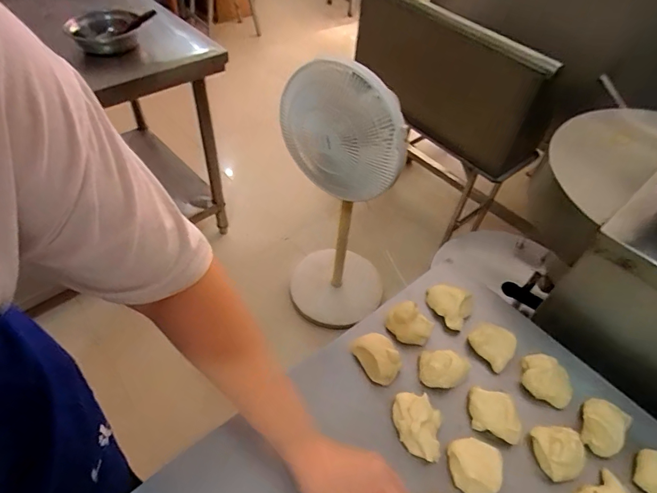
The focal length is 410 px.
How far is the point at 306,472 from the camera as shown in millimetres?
389

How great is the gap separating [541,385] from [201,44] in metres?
1.284

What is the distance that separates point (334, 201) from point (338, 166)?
1497mm

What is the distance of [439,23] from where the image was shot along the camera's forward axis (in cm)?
124.3

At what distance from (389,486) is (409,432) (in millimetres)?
107

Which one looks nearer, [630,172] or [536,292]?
[536,292]

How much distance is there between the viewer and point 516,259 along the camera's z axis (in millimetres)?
1089

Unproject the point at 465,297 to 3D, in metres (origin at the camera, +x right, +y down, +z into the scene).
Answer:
(0.214, 0.080, 0.642)

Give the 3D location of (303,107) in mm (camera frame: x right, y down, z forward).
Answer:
(-59, -334, 985)

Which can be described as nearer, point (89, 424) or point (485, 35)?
point (89, 424)

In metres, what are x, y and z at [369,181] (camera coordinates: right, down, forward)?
(0.096, -0.154, 0.967)

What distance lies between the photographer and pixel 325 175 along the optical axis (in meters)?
1.053

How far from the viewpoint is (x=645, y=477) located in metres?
0.491

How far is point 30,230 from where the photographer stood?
268mm

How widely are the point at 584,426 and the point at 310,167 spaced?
80.4cm

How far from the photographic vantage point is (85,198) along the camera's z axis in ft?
0.892

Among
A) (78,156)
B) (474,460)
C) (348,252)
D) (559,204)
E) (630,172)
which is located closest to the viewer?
(78,156)

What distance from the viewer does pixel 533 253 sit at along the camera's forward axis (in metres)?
1.087

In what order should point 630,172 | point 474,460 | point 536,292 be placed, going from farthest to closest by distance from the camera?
point 630,172, point 536,292, point 474,460

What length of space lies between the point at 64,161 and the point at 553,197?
155.0 centimetres

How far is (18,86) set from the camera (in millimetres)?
216

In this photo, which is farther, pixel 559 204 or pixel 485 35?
pixel 559 204

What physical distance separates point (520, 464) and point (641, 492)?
0.454 feet
